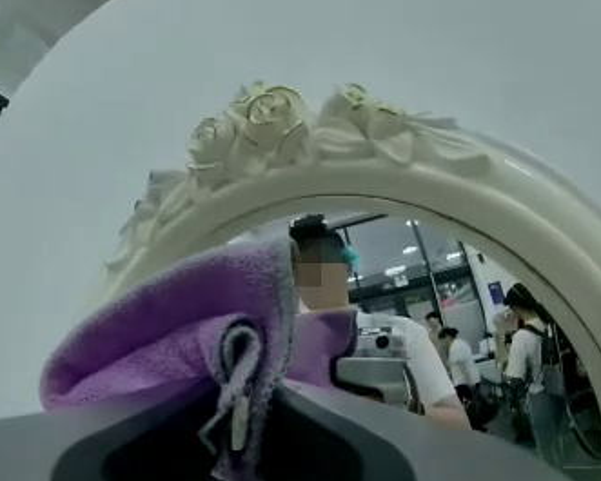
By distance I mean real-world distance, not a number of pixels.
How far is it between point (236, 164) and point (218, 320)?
0.135 meters

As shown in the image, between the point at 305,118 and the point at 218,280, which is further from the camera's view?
the point at 305,118

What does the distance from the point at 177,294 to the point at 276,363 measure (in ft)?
0.153

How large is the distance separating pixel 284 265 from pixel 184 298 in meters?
0.041

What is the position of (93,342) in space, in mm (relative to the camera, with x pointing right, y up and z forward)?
(-83, -42, 88)

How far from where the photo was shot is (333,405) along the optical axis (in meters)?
0.079

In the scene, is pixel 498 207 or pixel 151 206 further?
pixel 151 206

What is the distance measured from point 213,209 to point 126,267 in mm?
97

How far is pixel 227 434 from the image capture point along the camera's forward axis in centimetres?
8.5

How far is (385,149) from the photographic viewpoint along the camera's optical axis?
172 mm

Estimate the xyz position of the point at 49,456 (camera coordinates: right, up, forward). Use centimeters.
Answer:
(-5.2, -4.8, 3.4)

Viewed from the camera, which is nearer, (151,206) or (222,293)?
(222,293)

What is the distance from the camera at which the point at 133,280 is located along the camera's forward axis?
8.29 inches

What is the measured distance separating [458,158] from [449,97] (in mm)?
60

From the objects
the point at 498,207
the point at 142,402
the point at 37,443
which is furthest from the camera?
the point at 498,207

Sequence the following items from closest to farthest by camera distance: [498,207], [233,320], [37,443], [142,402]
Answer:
[37,443]
[142,402]
[233,320]
[498,207]

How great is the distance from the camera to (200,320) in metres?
0.100

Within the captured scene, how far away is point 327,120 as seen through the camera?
0.595 feet

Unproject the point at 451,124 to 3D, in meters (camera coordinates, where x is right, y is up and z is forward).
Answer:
(0.100, 0.074, 0.167)

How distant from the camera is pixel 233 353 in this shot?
94 millimetres

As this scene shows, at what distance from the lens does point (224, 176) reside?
203 millimetres

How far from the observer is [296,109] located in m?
0.185

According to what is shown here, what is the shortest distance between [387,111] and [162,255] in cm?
20.5
